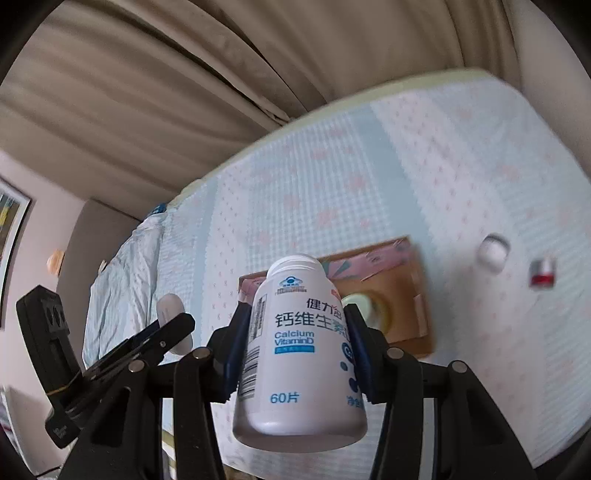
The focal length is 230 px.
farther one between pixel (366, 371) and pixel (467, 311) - pixel (467, 311)
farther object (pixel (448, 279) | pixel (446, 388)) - pixel (448, 279)
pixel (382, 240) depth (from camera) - 376mm
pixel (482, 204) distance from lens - 295mm
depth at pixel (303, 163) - 552mm
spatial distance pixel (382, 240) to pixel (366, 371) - 331mm
